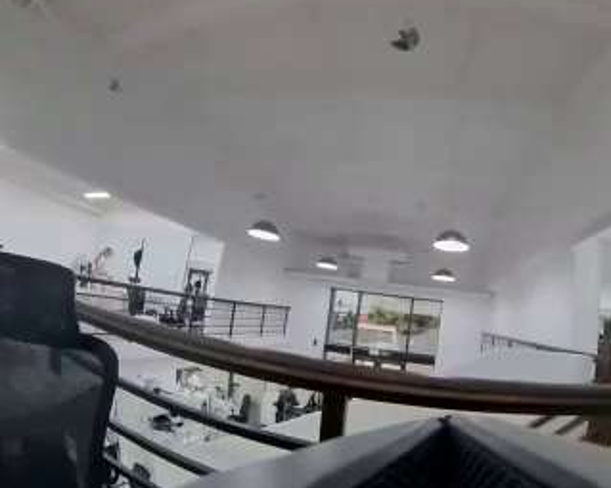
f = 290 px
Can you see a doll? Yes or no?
no
please estimate depth for the curved railing at (x=389, y=376)
approx. 0.61 m
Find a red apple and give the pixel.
I can't find the red apple in this picture.
